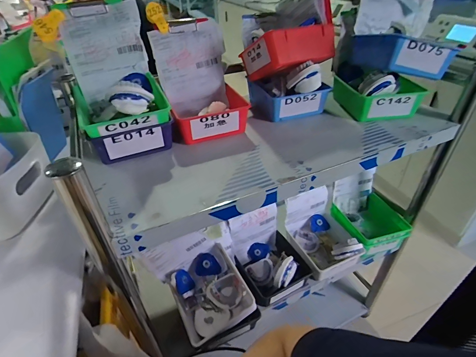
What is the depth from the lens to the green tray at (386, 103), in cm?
67.8
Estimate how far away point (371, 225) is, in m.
0.80
